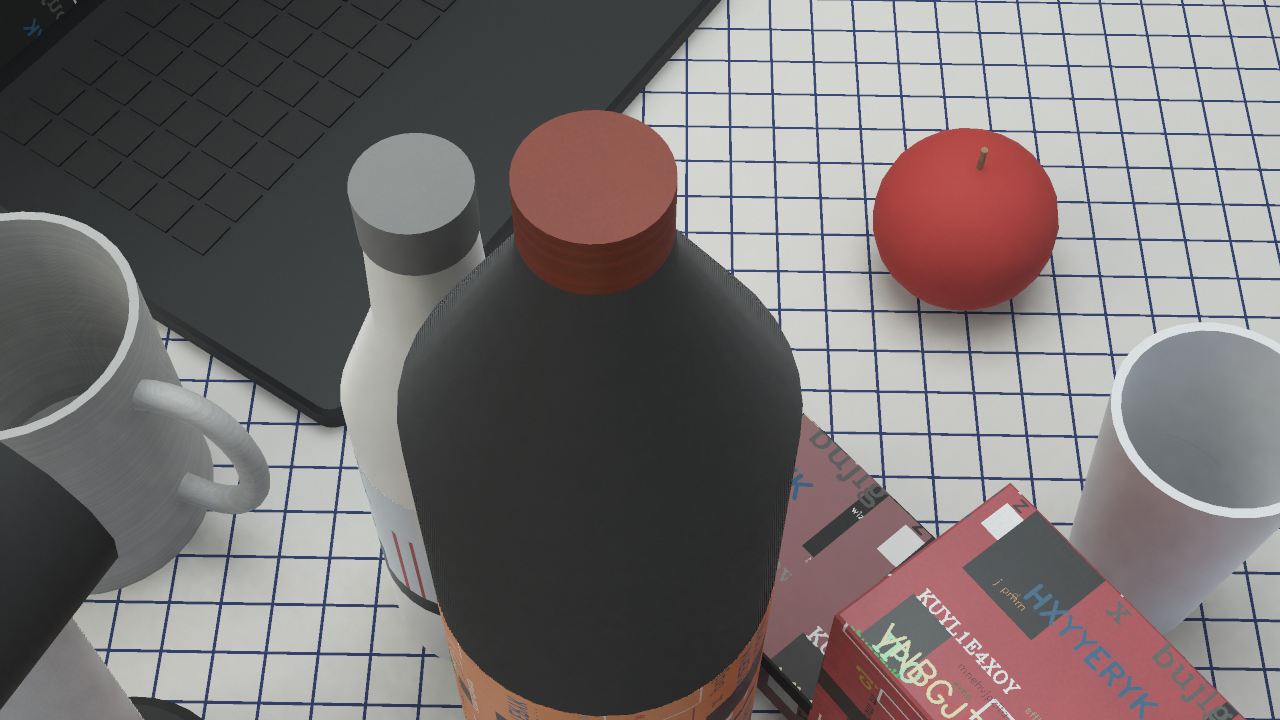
Which lies at a shorter distance from the camera: the cup near (1198, 447) or the bottle near (601, 448)?
the bottle
Range to the mug near (122, 411), in centimeters?
52.9 centimetres
Range to the point at (627, 310), in centimeters?
31.6 centimetres
How long would a straight line from the mug near (122, 411) to the bottle near (601, 448) be, in centimeters?
24.9 centimetres
Which is the far one, the point at (392, 576) or the point at (468, 39)?
the point at (468, 39)
